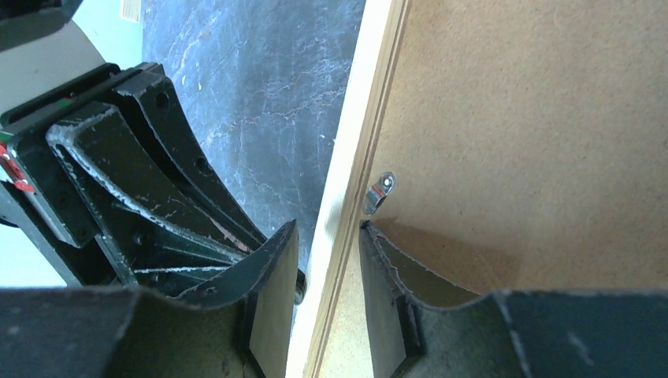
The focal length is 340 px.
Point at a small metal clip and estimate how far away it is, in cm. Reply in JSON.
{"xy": [381, 188], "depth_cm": 14.7}
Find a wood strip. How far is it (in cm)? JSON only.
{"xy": [374, 57], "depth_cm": 13.8}
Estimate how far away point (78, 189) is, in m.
0.120
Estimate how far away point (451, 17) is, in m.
0.121
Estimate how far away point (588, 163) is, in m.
0.093
